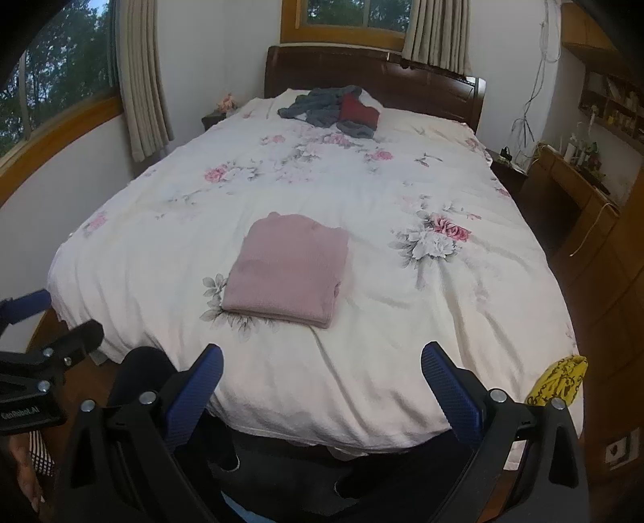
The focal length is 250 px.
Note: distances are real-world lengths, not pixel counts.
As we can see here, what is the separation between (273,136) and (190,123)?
43.40 inches

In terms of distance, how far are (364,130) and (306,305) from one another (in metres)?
1.133

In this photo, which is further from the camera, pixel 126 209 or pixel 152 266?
pixel 126 209

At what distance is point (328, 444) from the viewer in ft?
1.268

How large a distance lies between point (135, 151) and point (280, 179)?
3.546 feet

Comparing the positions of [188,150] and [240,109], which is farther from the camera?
[240,109]

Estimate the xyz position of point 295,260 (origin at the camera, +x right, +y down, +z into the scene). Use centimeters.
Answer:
(-5.6, -2.7, 50.3)

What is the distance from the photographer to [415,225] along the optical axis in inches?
26.73

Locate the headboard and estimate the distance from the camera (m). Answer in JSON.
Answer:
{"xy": [422, 89], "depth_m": 1.418}

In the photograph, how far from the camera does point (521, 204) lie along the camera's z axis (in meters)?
1.639

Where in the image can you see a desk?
(575, 189)

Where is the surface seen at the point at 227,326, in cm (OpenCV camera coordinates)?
(-18.5, 10.1, 44.6)

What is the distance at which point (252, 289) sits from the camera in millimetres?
465

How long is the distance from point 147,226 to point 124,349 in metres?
0.383

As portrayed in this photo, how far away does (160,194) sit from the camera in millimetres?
714

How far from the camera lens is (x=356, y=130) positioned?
1163 millimetres

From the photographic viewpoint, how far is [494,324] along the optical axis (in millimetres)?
450

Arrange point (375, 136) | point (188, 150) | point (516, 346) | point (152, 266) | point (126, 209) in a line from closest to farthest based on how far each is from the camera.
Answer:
point (516, 346) → point (152, 266) → point (126, 209) → point (188, 150) → point (375, 136)

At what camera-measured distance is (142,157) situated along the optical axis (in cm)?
109.7
